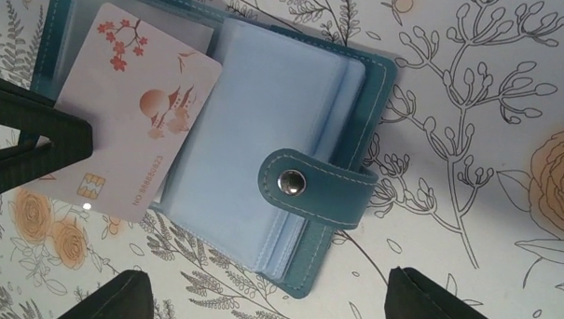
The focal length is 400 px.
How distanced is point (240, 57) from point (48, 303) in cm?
20.1

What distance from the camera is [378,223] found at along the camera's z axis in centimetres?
16.0

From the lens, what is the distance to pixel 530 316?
139mm

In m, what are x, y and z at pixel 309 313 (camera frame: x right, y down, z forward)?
(0.012, 0.066, 0.173)

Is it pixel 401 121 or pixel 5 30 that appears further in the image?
pixel 5 30

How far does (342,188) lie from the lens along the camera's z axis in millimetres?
138

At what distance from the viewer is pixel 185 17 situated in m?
0.176

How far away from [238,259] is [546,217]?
116mm

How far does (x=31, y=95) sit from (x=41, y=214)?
125 millimetres

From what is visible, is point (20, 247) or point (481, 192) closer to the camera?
point (481, 192)

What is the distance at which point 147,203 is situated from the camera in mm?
182

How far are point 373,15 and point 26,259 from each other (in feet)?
0.844

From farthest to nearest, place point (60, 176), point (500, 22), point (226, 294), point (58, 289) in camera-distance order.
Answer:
point (58, 289)
point (226, 294)
point (60, 176)
point (500, 22)

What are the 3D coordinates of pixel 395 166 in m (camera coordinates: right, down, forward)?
(0.044, 0.003, 0.156)

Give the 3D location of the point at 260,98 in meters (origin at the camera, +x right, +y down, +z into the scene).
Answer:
(-0.009, -0.026, 0.167)

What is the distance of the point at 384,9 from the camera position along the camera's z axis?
0.513 feet

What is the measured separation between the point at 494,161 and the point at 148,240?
16.5 cm

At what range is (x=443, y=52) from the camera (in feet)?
0.486

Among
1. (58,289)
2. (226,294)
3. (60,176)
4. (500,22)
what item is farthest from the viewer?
(58,289)

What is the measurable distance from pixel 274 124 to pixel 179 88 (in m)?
0.043

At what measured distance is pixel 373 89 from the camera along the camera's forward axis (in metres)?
0.154

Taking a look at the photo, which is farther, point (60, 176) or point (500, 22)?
point (60, 176)

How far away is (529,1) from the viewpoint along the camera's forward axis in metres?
0.136
